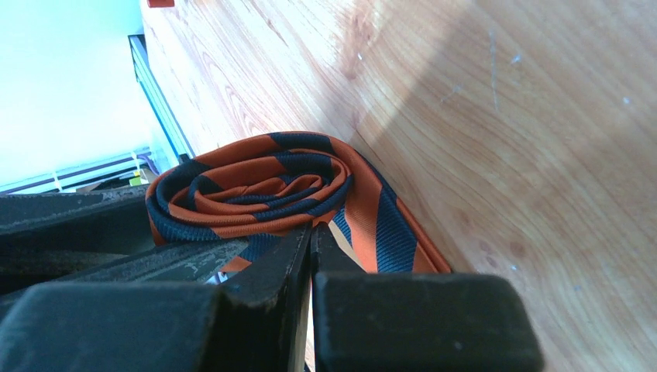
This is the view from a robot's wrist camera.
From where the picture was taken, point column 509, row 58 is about 8.6 centimeters away.
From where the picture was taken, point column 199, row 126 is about 35.0 centimeters away.
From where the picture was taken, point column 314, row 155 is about 13.6 centimeters away.
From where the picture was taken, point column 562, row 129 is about 8.2 centimeters away.
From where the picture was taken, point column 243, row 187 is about 12.7 centimeters away.
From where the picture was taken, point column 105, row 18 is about 45.3 centimeters away.
